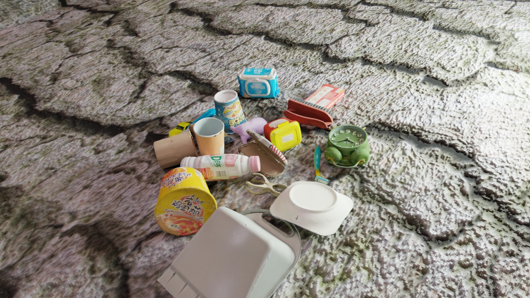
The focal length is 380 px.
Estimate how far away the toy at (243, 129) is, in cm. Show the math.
Opposite edges: (233, 132), (265, 120)
Actual size across the line of sight: about 10.2 cm
Apparent size = sqrt((265 - 233)^2 + (132 - 120)^2) = 34 px
Distance from the camera = focal length * actual size / apparent size = 380 * 10.2 / 34 = 114.0 cm
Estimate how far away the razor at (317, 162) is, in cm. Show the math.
Opposite edges: (317, 146), (328, 185)
Actual size across the line of sight: about 10.5 cm
Apparent size = sqrt((328 - 317)^2 + (185 - 146)^2) = 41 px
Distance from the camera = focal length * actual size / apparent size = 380 * 10.5 / 41 = 97.3 cm
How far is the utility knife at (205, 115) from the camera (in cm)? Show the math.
Opposite edges: (186, 126), (215, 112)
Actual size across the line of sight: about 10.0 cm
Apparent size = sqrt((215 - 186)^2 + (126 - 112)^2) = 32 px
Distance from the camera = focal length * actual size / apparent size = 380 * 10.0 / 32 = 118.8 cm
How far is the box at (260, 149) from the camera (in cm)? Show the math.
Opposite edges: (246, 131), (285, 168)
Actual size across the line of sight: about 14.1 cm
Apparent size = sqrt((285 - 246)^2 + (168 - 131)^2) = 54 px
Distance from the camera = focal length * actual size / apparent size = 380 * 14.1 / 54 = 99.2 cm
